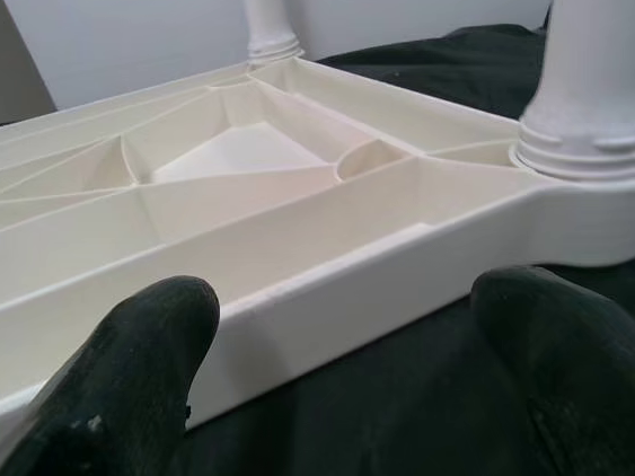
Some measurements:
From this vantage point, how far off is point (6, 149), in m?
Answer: 0.329 m
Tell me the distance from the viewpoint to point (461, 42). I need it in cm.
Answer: 44.6 cm
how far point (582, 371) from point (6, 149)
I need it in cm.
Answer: 38.2 cm
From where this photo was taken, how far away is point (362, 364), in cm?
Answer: 14.7 cm
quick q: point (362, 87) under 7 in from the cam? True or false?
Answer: False
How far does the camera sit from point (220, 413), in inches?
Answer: 5.4 in
